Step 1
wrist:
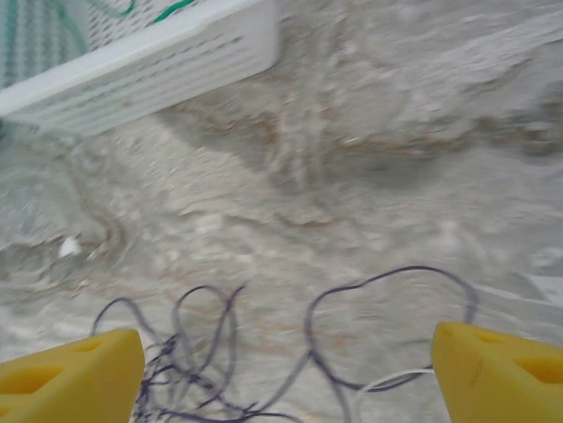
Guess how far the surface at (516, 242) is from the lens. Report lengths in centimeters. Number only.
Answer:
20.9
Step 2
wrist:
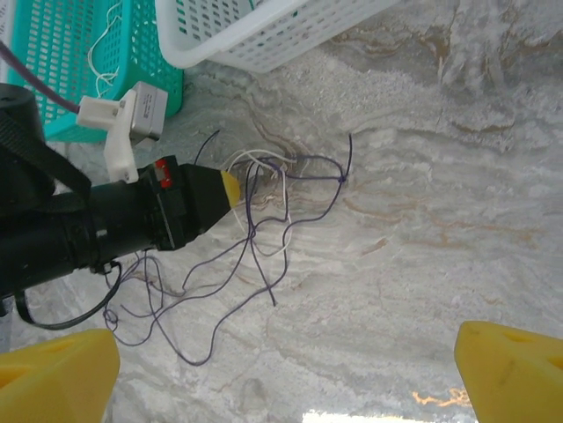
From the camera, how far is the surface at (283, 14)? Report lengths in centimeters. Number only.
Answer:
23.6
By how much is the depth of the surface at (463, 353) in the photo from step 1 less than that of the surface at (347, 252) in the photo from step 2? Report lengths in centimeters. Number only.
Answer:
21.5
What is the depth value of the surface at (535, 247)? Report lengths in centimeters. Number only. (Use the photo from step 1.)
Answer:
20.6
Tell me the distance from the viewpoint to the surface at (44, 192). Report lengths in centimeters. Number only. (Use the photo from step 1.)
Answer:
31.9
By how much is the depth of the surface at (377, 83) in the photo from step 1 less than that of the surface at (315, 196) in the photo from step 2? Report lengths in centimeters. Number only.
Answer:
5.8
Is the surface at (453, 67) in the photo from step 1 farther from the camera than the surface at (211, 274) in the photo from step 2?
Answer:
No.
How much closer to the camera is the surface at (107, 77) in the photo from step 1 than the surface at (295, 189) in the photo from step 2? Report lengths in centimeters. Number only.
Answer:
11.0
